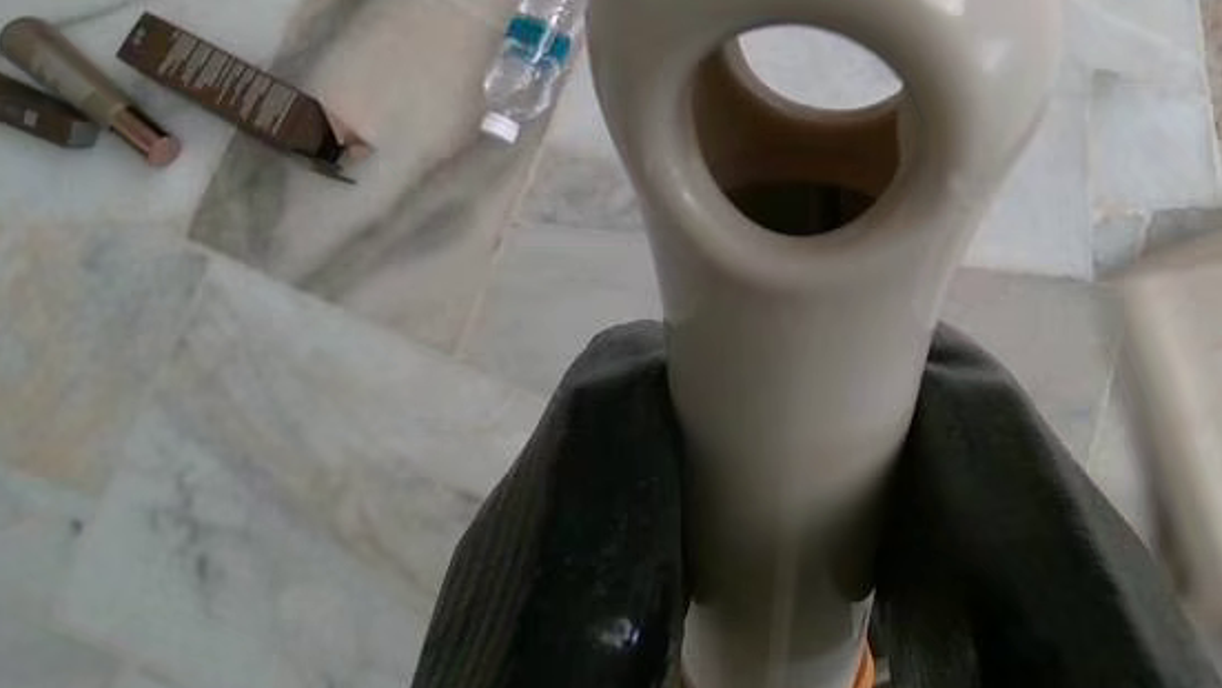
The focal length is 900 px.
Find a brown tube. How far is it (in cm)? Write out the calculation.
Pixel: (29, 43)
Edge pixels: (7, 24), (176, 156)
Apparent size = √((176 - 7)² + (156 - 24)²) = 214 px
Actual size ≈ 17.2 cm
Distance = focal length × actual size / apparent size = 900 × 17.2 / 214 = 72.3 cm
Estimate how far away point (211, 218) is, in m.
0.726
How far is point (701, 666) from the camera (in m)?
0.093
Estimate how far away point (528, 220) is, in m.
0.703
